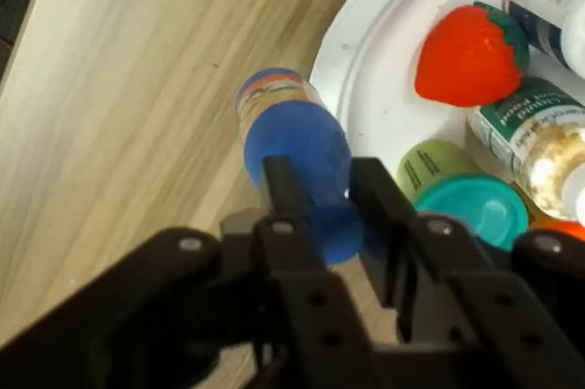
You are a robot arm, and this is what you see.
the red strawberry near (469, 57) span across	4.1 centimetres.
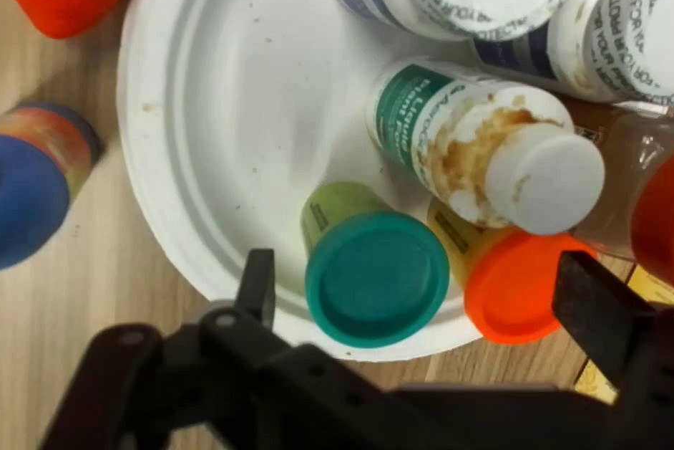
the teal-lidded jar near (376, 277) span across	4.8 centimetres.
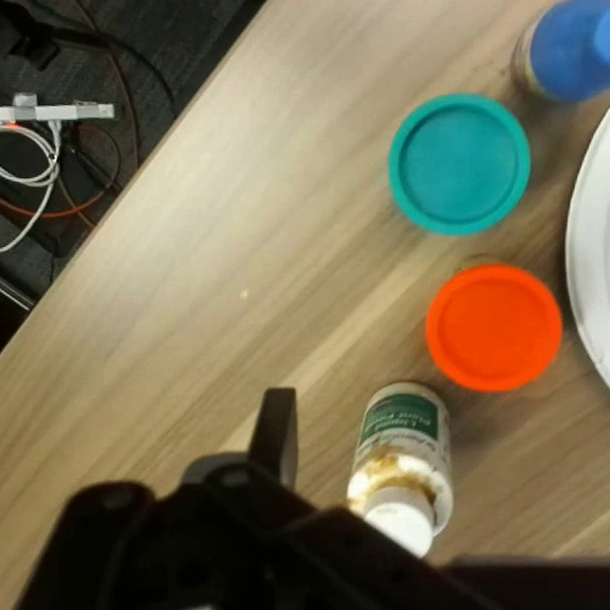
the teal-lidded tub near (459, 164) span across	5.0 centimetres.
